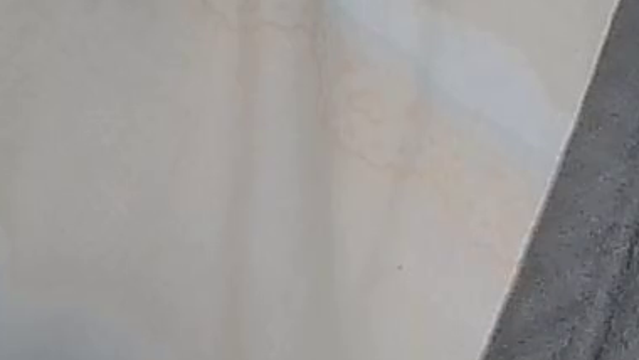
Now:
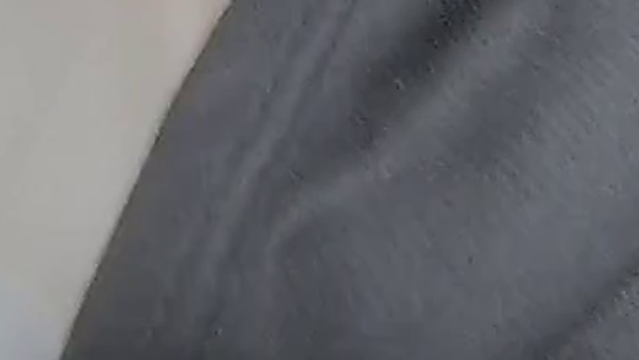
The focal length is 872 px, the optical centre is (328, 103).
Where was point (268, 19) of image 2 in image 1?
out of view
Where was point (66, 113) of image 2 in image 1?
out of view
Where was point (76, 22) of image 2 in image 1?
out of view
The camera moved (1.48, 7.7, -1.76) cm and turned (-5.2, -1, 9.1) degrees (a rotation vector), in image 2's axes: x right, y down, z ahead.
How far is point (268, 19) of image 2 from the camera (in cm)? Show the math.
Same point in image 1: out of view, so can't triangulate
Depth by eye ≈ 10.9 cm
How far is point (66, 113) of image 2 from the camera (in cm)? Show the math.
Same point in image 1: out of view, so can't triangulate
Depth by eye ≈ 9.9 cm
